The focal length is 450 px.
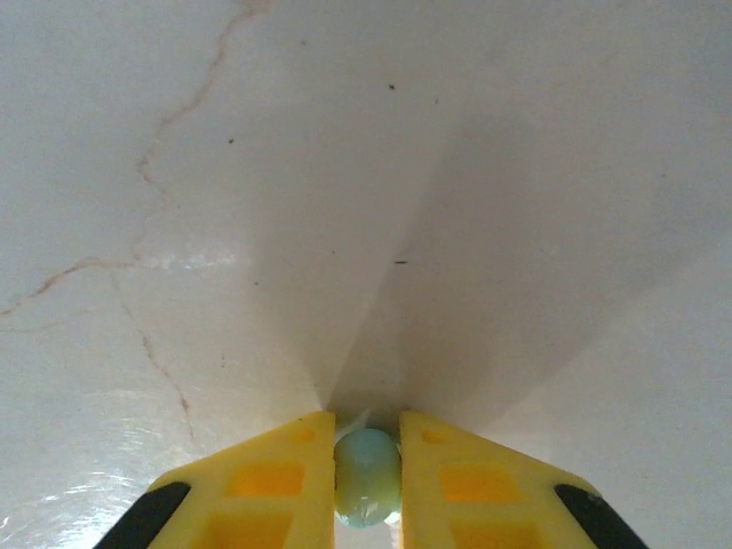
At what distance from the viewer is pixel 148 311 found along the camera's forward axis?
0.08m

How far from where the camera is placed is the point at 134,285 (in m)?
0.08

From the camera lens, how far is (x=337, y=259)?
0.07m

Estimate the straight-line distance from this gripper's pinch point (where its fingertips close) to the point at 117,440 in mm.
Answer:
57

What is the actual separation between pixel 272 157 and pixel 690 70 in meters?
0.05

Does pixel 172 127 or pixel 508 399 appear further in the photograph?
pixel 508 399

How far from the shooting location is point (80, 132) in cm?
6.2

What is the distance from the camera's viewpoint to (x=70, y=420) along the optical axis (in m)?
0.10

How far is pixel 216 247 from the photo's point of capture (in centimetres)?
7.1

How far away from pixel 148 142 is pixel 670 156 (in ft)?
0.23

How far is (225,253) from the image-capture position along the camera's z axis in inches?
2.81

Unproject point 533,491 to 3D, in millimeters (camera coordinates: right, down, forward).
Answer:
(24, 30, 61)

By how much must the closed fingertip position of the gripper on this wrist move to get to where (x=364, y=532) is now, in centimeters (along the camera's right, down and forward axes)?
(-0.1, 3.3, 2.1)

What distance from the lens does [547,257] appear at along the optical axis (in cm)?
6.9

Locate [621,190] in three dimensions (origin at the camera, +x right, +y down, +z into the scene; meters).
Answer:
(0.037, -0.012, 0.063)

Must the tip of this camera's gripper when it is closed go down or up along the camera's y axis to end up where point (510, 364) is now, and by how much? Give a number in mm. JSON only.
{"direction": "up", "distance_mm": 17}

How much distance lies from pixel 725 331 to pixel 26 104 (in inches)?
4.46

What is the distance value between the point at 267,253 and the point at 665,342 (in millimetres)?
70

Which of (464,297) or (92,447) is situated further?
(92,447)

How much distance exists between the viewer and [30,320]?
0.266ft

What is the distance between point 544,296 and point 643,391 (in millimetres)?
32

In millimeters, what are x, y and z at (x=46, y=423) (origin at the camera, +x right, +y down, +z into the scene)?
(-69, 33, 97)

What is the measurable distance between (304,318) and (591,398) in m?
0.06

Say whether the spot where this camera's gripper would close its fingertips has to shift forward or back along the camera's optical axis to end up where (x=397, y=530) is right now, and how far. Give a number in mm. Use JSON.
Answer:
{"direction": "forward", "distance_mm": 19}

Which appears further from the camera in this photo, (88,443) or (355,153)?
(88,443)
